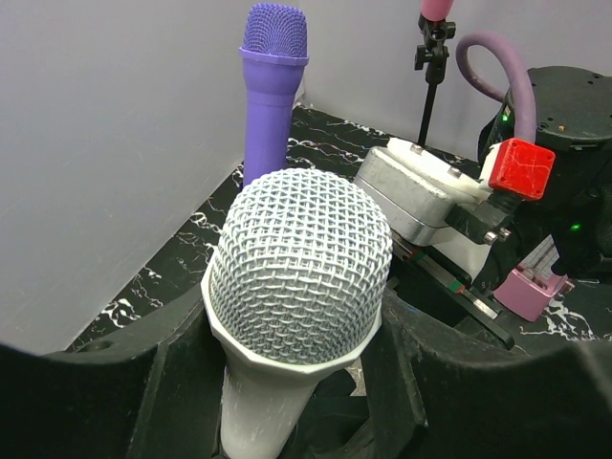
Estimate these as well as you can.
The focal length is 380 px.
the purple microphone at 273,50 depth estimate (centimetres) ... 24.7
